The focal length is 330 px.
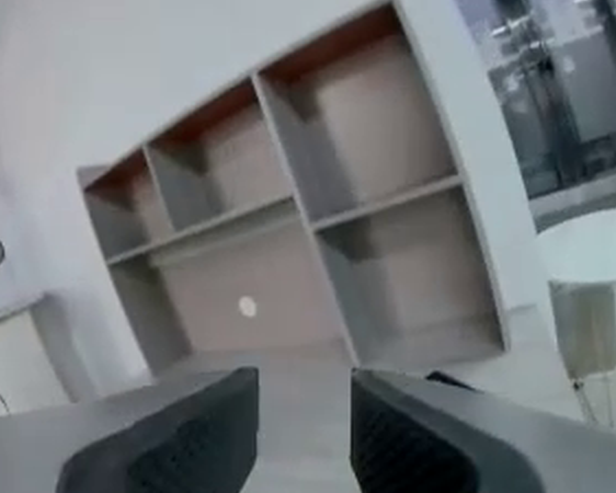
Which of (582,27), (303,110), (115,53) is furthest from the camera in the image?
(582,27)

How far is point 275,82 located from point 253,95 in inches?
3.10

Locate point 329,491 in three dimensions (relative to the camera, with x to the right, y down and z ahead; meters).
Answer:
(0.026, 0.296, 0.355)

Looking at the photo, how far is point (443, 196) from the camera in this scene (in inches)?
22.62

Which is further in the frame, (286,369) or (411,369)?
(286,369)

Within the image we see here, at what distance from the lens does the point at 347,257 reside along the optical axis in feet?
2.129

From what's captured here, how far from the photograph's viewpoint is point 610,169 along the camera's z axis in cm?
247.9

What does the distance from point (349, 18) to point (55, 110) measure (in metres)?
1.144

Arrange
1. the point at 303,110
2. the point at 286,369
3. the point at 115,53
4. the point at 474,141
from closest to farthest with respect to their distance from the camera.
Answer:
the point at 474,141 < the point at 303,110 < the point at 286,369 < the point at 115,53

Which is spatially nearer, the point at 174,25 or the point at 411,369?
the point at 411,369

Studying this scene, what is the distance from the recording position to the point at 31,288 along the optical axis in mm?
1432

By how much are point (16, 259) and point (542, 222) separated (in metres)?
4.136

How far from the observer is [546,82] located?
2.486 m

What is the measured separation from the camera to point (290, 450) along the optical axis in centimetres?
45.0

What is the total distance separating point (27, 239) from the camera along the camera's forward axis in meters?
1.318

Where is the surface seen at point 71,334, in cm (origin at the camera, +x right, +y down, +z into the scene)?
(-109.9, 43.4, 134.6)

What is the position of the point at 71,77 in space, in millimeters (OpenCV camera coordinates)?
(-816, -558, 892)

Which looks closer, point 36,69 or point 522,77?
point 36,69

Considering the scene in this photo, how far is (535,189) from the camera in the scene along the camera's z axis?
2.845m

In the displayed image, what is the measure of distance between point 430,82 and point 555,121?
3.220 m

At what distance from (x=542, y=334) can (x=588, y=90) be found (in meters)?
3.345

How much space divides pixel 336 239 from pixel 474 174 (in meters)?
0.280

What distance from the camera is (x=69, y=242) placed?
112.8cm
